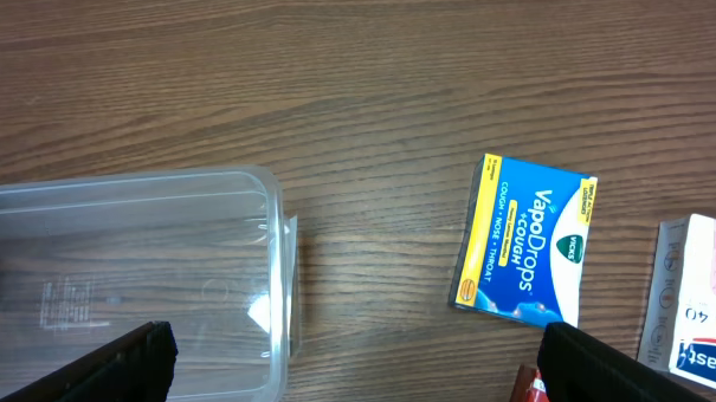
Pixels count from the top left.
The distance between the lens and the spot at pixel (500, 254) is 0.265 m.
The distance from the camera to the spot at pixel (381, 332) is 0.286 m.
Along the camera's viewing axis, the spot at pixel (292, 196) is 0.316 m out.
